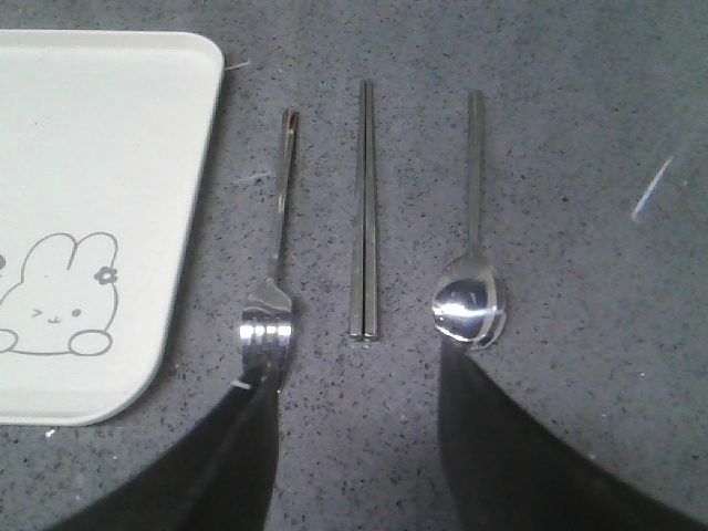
1. Kindly provide the distance between pixel (367,241) and pixel (321,163). Report lengths in inches.
2.5 in or so.
2. Pixel (626,31) or pixel (570,412): which one is farther away from the camera?
Pixel (626,31) is further.
3. Is pixel (47,118) or is pixel (367,241) the farther one from the camera?
Pixel (47,118) is further.
